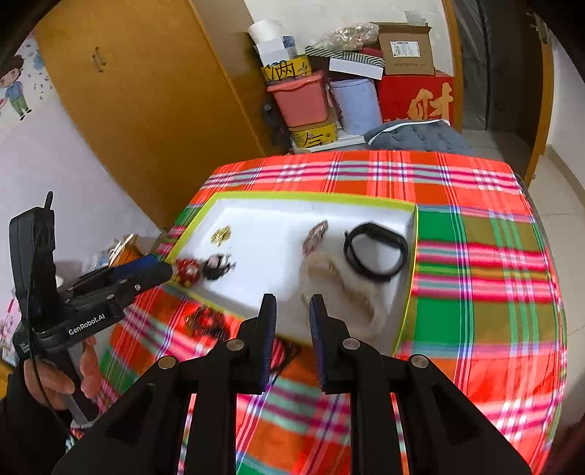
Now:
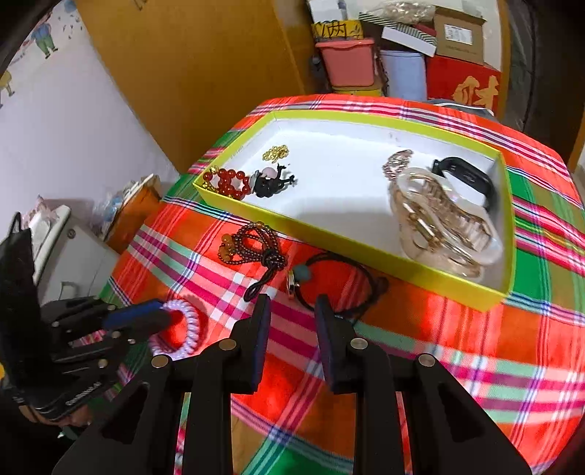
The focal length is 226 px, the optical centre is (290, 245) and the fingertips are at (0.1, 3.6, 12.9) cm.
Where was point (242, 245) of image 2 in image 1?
[199, 323]
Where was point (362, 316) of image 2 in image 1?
[281, 372]
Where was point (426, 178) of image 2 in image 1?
[325, 262]
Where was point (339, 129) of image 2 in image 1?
[271, 205]
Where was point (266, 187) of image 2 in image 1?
[211, 274]
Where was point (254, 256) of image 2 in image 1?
[207, 332]
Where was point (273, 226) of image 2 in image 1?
[218, 308]
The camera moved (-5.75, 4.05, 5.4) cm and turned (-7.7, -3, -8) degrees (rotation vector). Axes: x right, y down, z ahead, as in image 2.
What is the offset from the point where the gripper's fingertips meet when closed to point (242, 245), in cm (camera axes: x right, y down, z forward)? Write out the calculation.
Same point in image 1: (199, 323)
Lens distortion: too large to triangulate
Depth ≈ 18.2 cm
Right of the camera = (x − centre x) × depth ÷ focal length = (242 − 290) × 18.2 ÷ 226 = -3.9 cm
Down from the camera = (y − centre y) × depth ÷ focal length = (245 − 245) × 18.2 ÷ 226 = 0.0 cm
From the fingertips = (right, down, depth) − fingertips = (-3.9, 0.0, 18.2) − (0.1, 3.6, 12.9) = (-4.0, -3.6, 5.3) cm
Between the fingers? no
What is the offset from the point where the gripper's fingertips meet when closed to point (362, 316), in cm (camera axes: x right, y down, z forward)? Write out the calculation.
Same point in image 1: (281, 372)
Lens distortion: too large to triangulate
Depth ≈ 13.3 cm
Right of the camera ≈ 4.6 cm
Down from the camera ≈ 4.5 cm
From the fingertips = (right, down, depth) − fingertips = (4.6, 4.5, 13.3) − (0.1, 3.6, 12.9) = (4.5, 0.9, 0.4) cm
Between the fingers? maybe
